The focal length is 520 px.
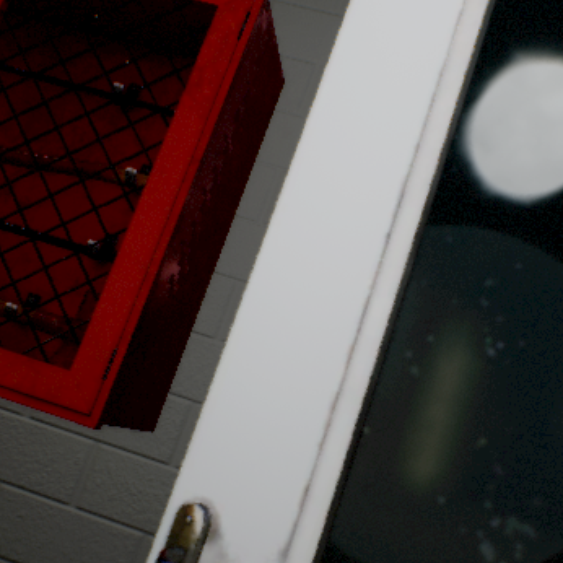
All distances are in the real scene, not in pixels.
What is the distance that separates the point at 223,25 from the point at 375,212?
788 mm

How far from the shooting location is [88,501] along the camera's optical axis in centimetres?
125

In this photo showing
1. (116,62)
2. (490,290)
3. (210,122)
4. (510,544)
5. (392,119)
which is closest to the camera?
(510,544)

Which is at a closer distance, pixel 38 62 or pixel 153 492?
pixel 153 492

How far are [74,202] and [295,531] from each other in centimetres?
122

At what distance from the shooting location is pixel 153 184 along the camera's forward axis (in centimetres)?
117

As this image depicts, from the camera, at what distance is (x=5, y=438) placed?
134 centimetres

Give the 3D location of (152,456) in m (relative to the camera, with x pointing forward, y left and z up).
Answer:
(1.27, 0.32, -0.44)

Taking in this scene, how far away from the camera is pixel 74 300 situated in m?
1.43

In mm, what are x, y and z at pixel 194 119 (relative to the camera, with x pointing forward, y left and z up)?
(1209, 176, 329)

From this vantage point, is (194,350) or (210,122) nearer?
(210,122)

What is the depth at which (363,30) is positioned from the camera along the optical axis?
0.82 meters

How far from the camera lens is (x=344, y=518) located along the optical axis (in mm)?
567

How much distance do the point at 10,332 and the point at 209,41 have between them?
2.85 ft

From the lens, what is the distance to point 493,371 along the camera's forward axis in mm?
572

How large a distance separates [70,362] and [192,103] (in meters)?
0.67

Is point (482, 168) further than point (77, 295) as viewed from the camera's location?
No

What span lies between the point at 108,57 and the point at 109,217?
0.49m

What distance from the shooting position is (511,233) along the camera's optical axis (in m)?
0.63

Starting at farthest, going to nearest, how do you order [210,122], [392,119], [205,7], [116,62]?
[116,62] > [205,7] > [210,122] > [392,119]

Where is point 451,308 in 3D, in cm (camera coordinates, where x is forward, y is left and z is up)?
(62, -21, -4)

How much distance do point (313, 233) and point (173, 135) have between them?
0.61 meters

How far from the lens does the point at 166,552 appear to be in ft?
1.79
